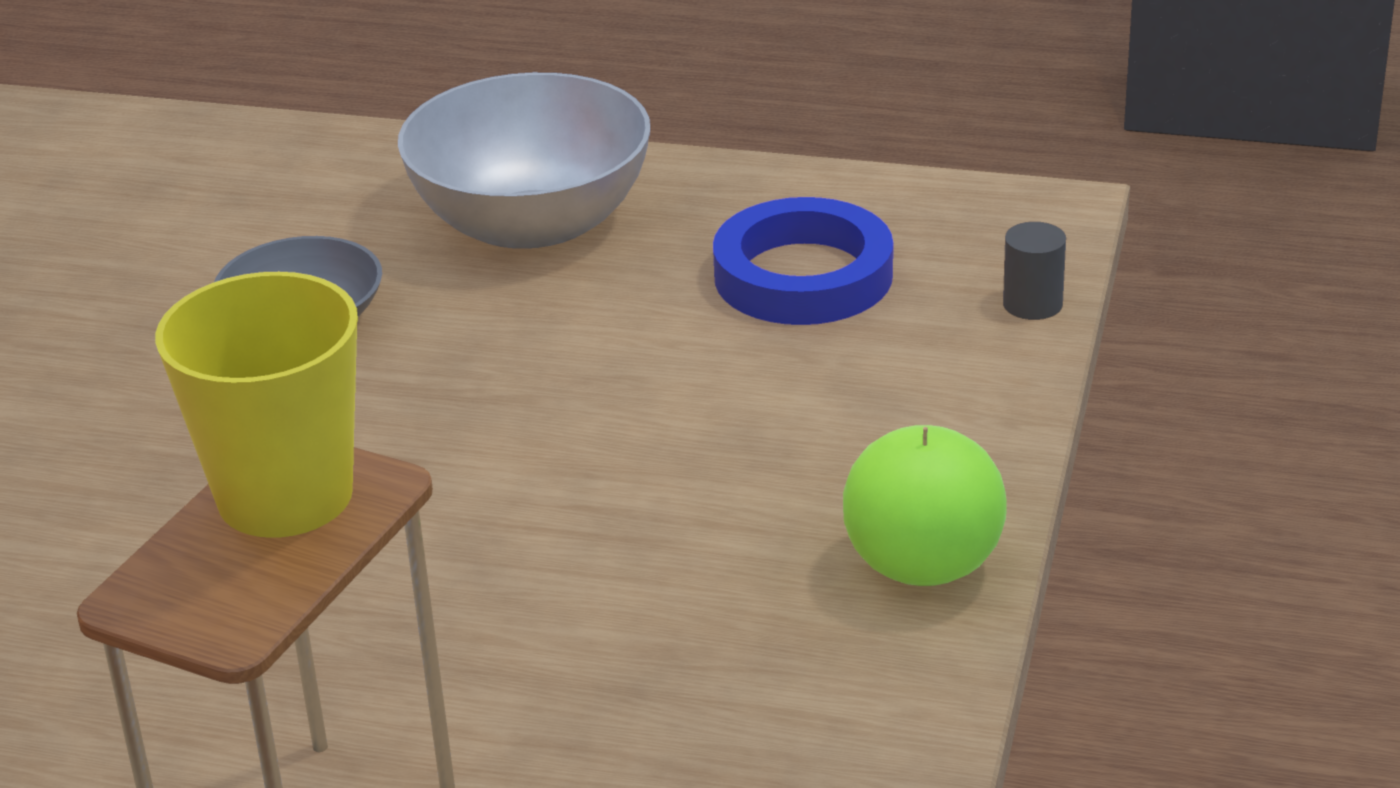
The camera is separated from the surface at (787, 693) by 1.25 meters.
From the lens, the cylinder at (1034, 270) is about 1.49 meters away.
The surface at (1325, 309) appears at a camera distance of 2.81 meters.
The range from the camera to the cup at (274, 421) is 1.03 meters.
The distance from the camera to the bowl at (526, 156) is 1.67 meters.
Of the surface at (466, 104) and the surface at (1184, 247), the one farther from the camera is the surface at (1184, 247).
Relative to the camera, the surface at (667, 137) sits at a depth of 3.19 meters.
